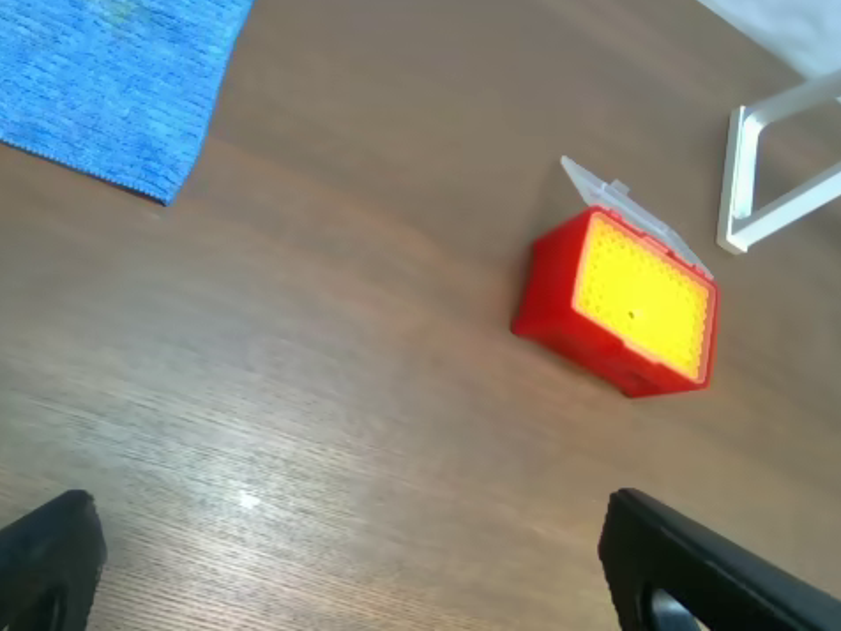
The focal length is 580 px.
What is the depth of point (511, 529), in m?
0.36
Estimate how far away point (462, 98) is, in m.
0.45
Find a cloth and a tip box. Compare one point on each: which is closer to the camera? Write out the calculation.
Cloth: pixel (87, 75), depth ≈ 33.1 cm
Tip box: pixel (624, 308), depth ≈ 37.6 cm
Compare the depths: 33.1 < 37.6
Closer: cloth
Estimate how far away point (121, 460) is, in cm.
28.9
